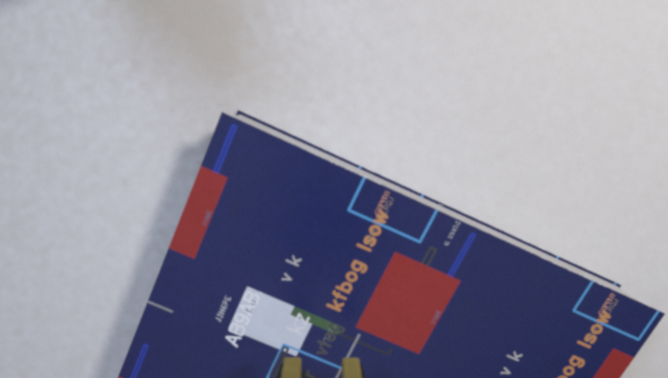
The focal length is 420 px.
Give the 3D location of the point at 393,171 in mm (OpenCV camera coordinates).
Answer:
(28, -8, 196)

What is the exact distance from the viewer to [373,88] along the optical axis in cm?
18.8

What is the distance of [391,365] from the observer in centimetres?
18.6

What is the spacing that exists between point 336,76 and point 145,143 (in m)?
0.094

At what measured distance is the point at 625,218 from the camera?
20.1 cm

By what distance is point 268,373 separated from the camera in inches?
7.37

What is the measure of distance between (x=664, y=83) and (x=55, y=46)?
273mm

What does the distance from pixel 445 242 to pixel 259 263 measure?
79 millimetres

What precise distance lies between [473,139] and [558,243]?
68 mm

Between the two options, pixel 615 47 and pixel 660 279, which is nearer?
pixel 615 47

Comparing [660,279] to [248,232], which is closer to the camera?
[248,232]

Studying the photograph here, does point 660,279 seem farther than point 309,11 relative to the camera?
Yes

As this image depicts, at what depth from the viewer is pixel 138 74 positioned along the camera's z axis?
0.187m

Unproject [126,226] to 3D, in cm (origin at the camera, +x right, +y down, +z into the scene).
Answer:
(-10.2, 1.9, 20.3)

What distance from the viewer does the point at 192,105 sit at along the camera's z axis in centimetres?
19.0

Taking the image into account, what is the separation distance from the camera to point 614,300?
0.179m

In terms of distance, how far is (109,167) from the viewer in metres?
0.196
